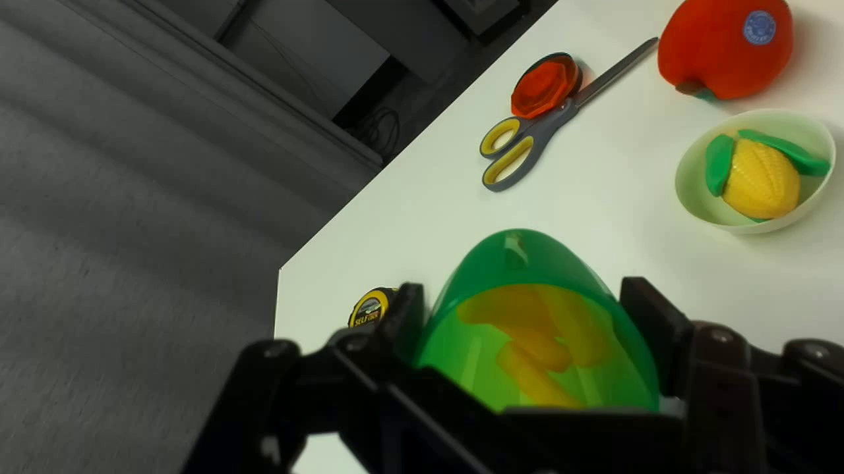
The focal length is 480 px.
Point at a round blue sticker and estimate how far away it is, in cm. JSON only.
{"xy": [760, 28], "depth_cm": 30.2}
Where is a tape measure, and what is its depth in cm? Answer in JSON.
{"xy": [369, 309], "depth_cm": 47.5}
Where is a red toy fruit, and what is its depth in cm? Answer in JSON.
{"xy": [719, 52], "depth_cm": 31.2}
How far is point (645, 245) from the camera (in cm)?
35.1
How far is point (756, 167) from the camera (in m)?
0.262
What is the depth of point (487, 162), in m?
0.533
